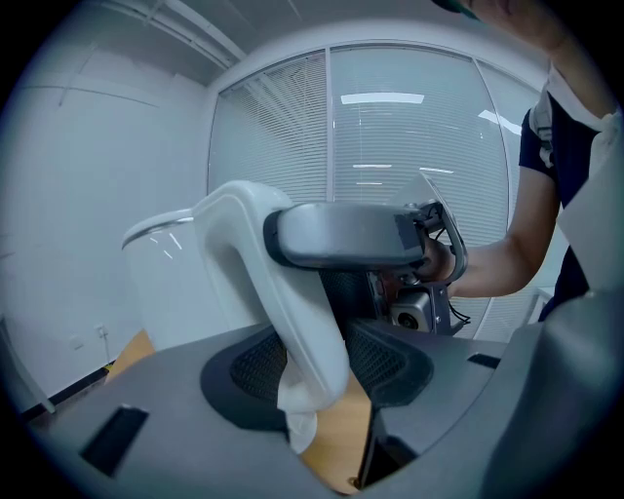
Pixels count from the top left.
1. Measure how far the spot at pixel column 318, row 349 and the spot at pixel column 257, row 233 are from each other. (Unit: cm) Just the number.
6.7
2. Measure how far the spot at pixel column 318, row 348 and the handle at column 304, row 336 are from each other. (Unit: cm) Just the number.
1.2
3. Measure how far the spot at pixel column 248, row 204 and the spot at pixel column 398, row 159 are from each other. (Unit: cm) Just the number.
82.6
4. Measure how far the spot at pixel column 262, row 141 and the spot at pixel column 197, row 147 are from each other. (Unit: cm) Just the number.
70.1
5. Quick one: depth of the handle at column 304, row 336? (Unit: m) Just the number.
0.067
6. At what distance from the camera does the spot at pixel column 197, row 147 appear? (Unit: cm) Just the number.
93.1
